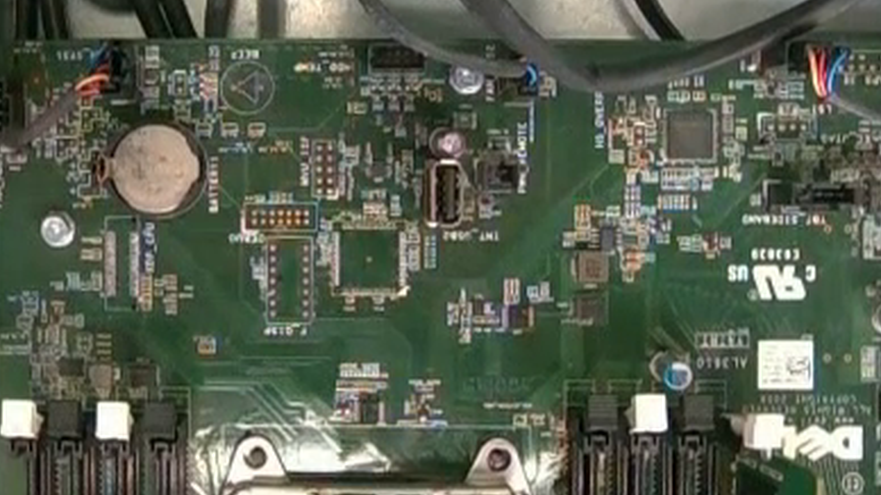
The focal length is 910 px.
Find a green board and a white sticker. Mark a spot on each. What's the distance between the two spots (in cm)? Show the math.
Green board: at (723, 223), depth ≈ 20.7 cm
White sticker: at (786, 359), depth ≈ 20.7 cm
Difference across the image ≈ 3.5 cm
Depth difference = 20.7 - 20.7 = 0.0 cm
Straight-line distance = √(difference across the image² + depth difference²) = √(3.5² + 0.0²) = 3.5 cm
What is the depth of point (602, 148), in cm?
20.8
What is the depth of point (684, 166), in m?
0.207
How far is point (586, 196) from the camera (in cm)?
20.7
